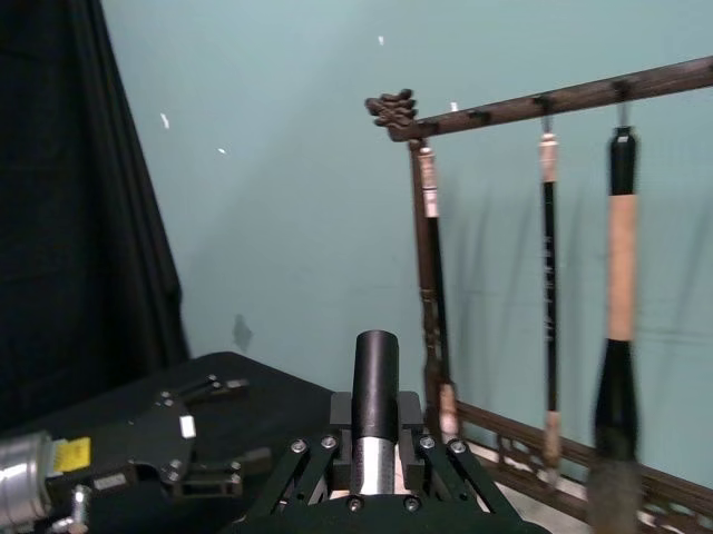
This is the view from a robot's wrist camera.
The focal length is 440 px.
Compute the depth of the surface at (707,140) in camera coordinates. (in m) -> 0.294 meters
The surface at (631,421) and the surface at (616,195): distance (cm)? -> 13.0 centimeters
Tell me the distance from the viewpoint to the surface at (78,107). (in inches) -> 32.6 inches
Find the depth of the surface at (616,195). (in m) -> 0.231 meters
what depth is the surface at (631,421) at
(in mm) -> 249 millimeters
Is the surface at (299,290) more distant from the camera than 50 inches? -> no
